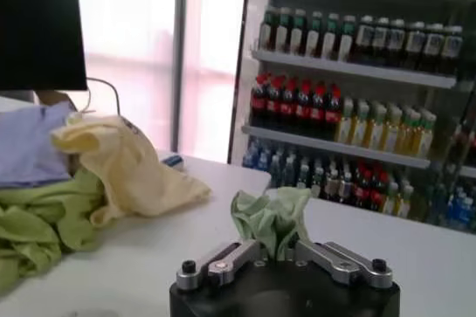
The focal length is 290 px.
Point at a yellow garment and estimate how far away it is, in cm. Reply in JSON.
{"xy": [125, 171], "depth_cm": 45.7}
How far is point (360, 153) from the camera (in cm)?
133.0
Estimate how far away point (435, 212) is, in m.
1.272
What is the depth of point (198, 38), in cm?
208.5
